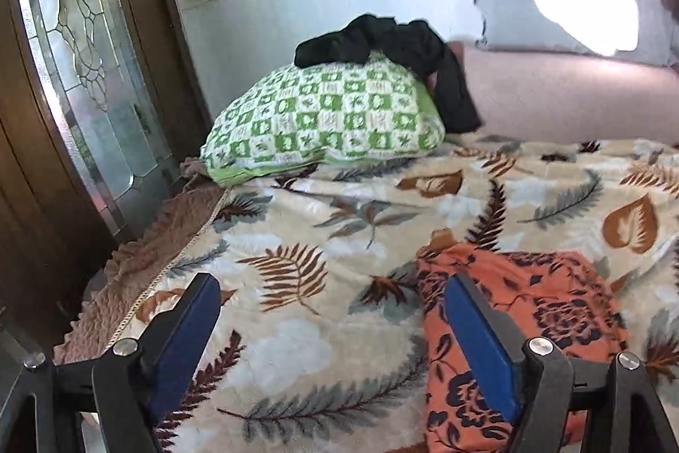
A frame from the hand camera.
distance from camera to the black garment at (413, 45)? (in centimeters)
71.4 centimeters
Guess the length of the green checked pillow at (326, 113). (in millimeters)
498 millimeters
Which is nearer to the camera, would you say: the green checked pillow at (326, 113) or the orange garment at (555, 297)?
the orange garment
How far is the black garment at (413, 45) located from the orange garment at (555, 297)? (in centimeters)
60.6 centimeters
